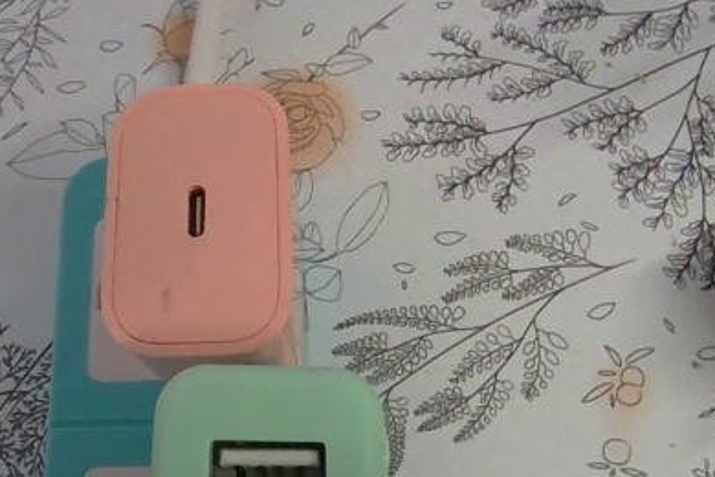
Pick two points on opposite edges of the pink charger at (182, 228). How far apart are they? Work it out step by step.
Physical span ≈ 2.7 cm
Opposite edges: (104, 232), (289, 224)
Span in the image = √((289 − 104)² + (232 − 224)²) = 185 px
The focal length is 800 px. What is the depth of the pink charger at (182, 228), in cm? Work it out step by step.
Depth = focal length × physical span ÷ span in the image = 800 × 2.7 ÷ 185 = 11.7 cm
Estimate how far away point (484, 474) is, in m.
0.17
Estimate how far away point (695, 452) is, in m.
0.17
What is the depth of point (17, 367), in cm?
18.7
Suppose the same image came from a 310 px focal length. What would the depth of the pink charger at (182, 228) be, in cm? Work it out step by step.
Depth = focal length × physical span ÷ span in the image = 310 × 2.7 ÷ 185 = 4.5 cm
